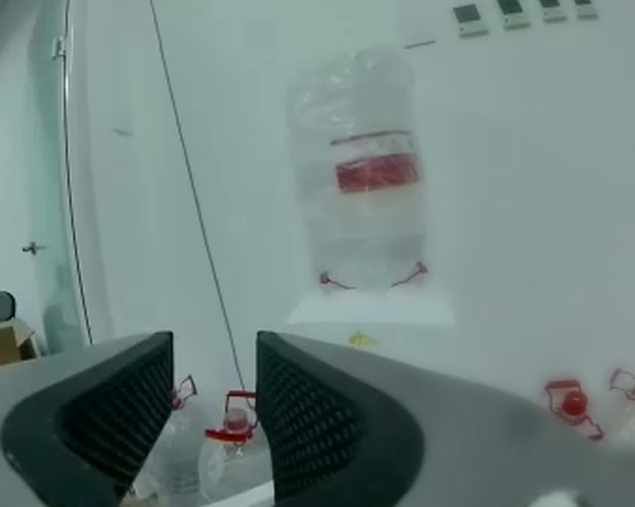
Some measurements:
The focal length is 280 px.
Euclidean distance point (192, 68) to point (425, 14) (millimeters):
746
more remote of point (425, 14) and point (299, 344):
point (425, 14)
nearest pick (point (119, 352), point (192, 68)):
point (119, 352)
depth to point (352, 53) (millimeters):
439
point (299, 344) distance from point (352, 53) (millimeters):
508
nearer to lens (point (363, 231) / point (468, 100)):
point (363, 231)
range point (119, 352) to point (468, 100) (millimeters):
857
